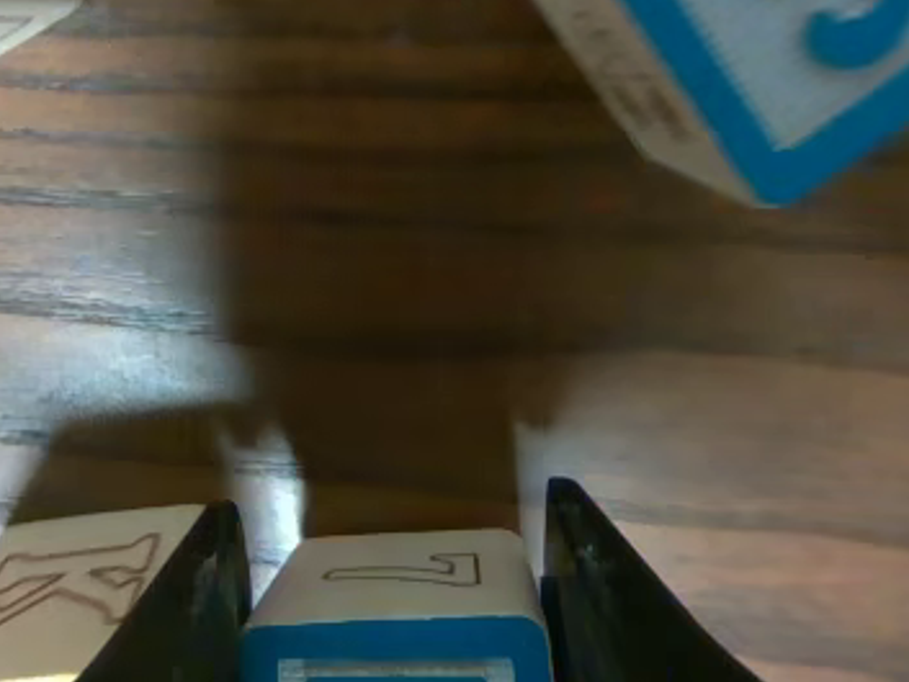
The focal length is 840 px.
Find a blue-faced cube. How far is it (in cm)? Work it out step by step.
Position in the image: (392, 642)
Edges: (248, 629), (544, 629)
Size in the image = 544 - 248 = 296 px
Real size ≈ 2.8 cm
Distance = focal length * real size / size in the image = 840 * 2.8 / 296 = 7.9 cm
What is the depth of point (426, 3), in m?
0.094
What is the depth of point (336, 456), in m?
0.109
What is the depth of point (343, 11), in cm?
9.5
